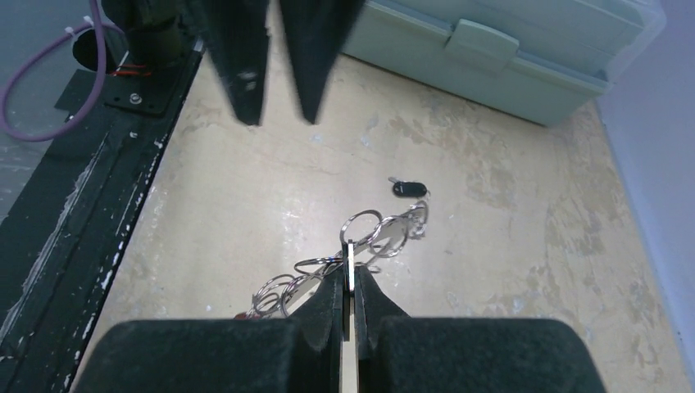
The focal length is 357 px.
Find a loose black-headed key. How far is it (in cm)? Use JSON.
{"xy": [410, 189], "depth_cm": 48.7}
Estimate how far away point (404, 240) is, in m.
0.45
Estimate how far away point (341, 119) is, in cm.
52.0
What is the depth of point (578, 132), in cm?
63.9
